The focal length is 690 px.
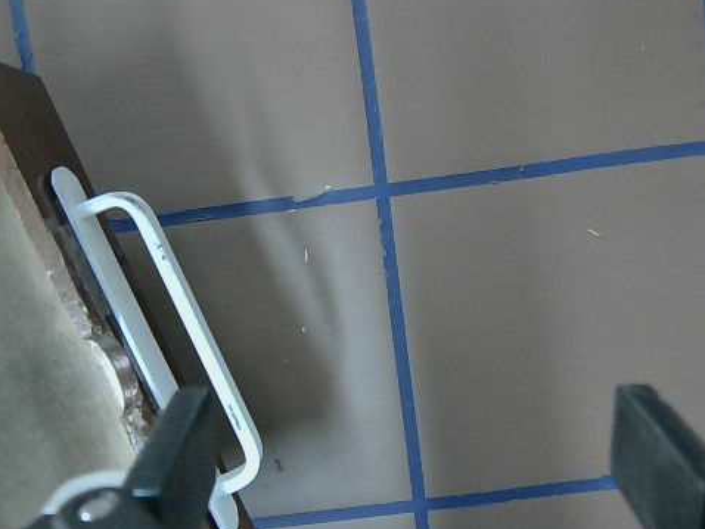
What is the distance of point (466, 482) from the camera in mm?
517

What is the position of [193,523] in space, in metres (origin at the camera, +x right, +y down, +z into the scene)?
(-0.030, 0.048, 0.131)

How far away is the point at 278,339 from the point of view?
50.6 centimetres

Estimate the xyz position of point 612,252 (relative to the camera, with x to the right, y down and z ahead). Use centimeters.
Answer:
(18.4, -0.8, 48.5)

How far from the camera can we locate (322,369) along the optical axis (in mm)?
508

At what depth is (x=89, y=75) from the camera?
482 millimetres

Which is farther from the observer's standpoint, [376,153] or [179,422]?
[376,153]

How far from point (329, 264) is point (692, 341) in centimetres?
26.6

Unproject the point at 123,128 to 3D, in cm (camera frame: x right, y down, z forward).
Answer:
(-16.2, -9.6, 48.7)

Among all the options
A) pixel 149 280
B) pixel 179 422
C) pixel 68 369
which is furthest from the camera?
pixel 149 280

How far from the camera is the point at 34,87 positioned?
365 mm

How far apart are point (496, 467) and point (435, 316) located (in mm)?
123

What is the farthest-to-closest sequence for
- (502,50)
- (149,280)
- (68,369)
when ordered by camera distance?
(149,280)
(502,50)
(68,369)

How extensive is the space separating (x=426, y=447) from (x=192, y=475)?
0.41 meters

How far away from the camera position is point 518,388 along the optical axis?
19.84 inches

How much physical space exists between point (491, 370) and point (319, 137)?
0.684 feet

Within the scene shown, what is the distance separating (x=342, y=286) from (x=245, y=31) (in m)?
0.19

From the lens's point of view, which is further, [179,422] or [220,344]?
[220,344]

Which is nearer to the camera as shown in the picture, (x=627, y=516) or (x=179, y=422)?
(x=179, y=422)

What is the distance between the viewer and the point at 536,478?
514mm

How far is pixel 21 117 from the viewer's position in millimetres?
332

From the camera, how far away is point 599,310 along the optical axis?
19.37 inches

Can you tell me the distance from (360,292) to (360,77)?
152mm
